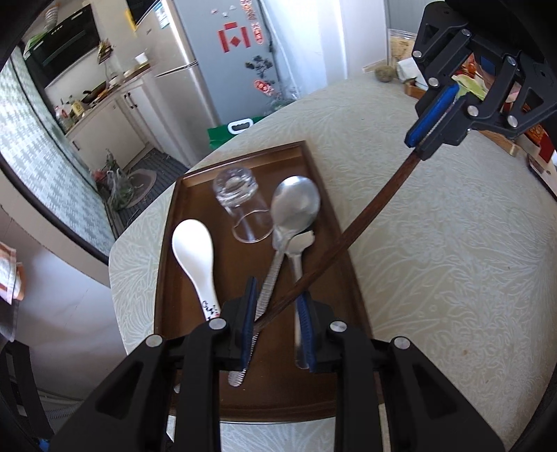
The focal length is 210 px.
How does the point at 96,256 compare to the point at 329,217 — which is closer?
the point at 329,217

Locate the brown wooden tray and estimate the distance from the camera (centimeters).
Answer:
(167,243), 20.7 centimeters

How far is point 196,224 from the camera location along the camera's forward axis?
0.667ft

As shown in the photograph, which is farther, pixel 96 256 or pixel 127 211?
pixel 127 211

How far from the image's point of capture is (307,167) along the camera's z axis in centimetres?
23.4

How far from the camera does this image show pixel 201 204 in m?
0.252

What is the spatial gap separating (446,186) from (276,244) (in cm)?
22.7

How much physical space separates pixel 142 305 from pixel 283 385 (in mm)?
180

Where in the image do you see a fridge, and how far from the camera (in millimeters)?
(222, 62), 603 millimeters

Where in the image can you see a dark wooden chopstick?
(362, 222)

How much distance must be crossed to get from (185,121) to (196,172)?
2.779 ft

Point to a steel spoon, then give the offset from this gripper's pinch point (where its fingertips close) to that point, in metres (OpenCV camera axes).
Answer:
(296, 205), offset (0.018, -0.057, 0.065)

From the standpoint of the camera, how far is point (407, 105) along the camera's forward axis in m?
0.322

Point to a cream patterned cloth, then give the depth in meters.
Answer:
(434,243), 0.174 meters

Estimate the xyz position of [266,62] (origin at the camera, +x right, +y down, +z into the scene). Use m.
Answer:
(-0.046, -0.736, 0.722)

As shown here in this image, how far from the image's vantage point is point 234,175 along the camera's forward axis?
167 millimetres

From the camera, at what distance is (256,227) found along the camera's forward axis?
201mm

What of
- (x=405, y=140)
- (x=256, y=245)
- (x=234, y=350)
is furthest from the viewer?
(x=256, y=245)

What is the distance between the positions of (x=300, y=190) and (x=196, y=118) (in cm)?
82.8

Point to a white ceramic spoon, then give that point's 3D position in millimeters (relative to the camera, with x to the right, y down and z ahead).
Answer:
(195, 250), at (-80, 20, 199)

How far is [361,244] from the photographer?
0.193 m

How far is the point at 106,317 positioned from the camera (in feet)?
1.559

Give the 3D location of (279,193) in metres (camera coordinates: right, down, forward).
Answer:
(0.003, -0.035, 0.202)
